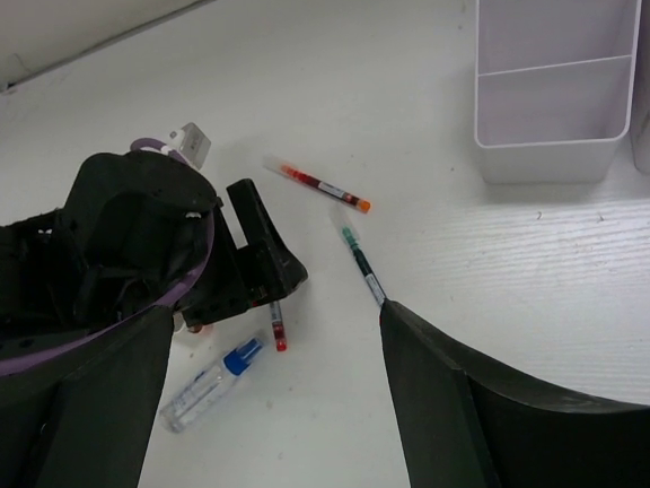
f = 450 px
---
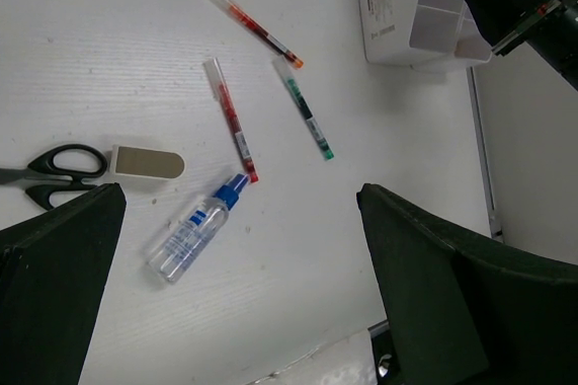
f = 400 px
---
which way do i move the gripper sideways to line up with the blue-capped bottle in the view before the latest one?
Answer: left
